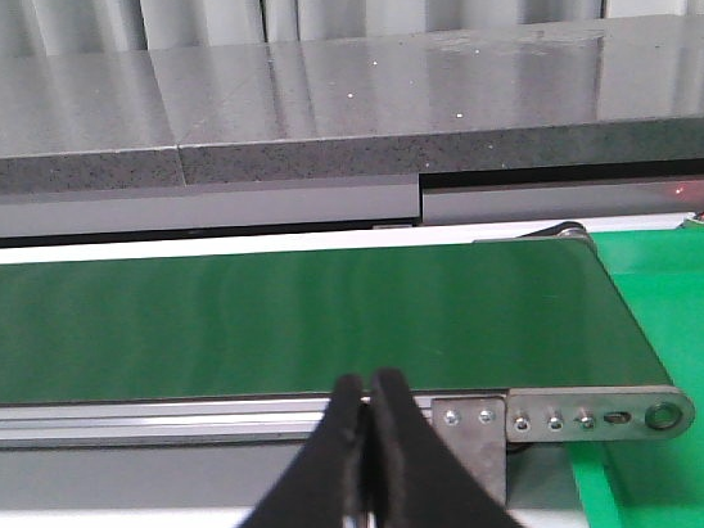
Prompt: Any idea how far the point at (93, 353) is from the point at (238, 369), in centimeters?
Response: approx. 8.4 cm

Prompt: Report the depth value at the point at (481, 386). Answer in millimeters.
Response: approx. 291 mm

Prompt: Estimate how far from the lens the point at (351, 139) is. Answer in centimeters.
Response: approx. 56.7 cm

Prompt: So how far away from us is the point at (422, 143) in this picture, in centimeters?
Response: approx. 56.5 cm

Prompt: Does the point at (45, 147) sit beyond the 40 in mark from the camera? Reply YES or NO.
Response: NO

